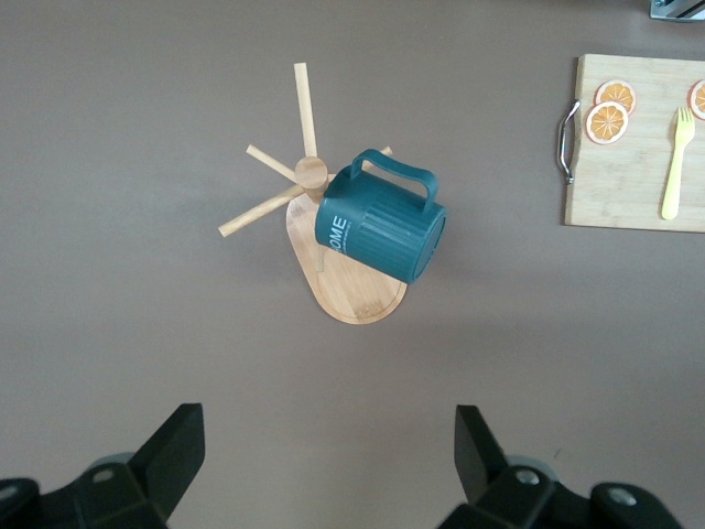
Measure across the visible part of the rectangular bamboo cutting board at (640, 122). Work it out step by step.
True size ≈ 23.8 cm
Edges: (634, 228), (645, 58)
Size in pixels = √((645 − 634)² + (228 − 58)²) = 170 px
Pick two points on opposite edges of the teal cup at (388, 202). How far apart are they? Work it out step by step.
True size ≈ 9.3 cm
Edges: (361, 261), (406, 164)
Size in pixels = √((406 − 361)² + (261 − 164)²) = 107 px
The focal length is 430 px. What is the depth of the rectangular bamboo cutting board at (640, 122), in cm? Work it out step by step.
Depth = focal length × true size ÷ size in pixels = 430 × 23.8 ÷ 170 = 60.2 cm
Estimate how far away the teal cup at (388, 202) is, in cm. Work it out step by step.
Depth = focal length × true size ÷ size in pixels = 430 × 9.3 ÷ 107 = 37.4 cm
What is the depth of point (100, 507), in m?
0.093
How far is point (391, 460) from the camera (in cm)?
64.3
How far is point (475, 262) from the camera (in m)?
0.623
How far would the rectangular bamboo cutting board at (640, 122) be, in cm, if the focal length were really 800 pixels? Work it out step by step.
Depth = focal length × true size ÷ size in pixels = 800 × 23.8 ÷ 170 = 112.0 cm
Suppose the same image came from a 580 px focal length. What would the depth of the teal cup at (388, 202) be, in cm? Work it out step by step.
Depth = focal length × true size ÷ size in pixels = 580 × 9.3 ÷ 107 = 50.4 cm
